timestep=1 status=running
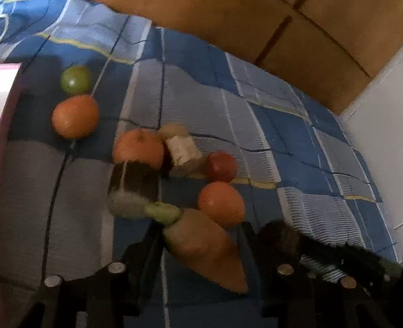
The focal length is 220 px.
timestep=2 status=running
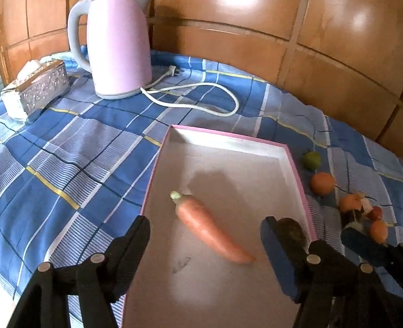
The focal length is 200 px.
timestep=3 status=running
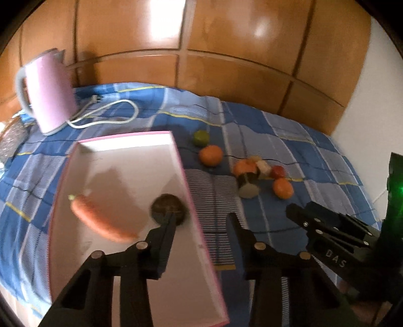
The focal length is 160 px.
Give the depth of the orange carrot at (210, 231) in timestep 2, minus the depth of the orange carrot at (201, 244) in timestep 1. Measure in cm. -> 8
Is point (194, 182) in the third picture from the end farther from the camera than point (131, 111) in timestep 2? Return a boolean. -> False
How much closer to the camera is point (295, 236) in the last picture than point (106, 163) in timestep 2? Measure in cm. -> 7
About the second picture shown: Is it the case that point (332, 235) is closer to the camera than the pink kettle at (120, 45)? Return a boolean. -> True
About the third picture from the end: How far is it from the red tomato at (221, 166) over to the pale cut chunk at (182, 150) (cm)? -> 4
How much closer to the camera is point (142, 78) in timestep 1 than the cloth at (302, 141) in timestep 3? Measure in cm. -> 16
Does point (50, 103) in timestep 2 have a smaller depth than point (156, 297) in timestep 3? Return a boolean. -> False
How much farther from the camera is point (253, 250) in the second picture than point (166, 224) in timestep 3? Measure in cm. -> 10
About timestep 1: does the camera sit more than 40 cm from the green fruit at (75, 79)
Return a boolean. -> False
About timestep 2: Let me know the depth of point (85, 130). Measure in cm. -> 31
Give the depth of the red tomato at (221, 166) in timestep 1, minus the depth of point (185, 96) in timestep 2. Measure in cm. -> -22
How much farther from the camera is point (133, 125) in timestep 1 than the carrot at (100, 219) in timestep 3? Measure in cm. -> 5
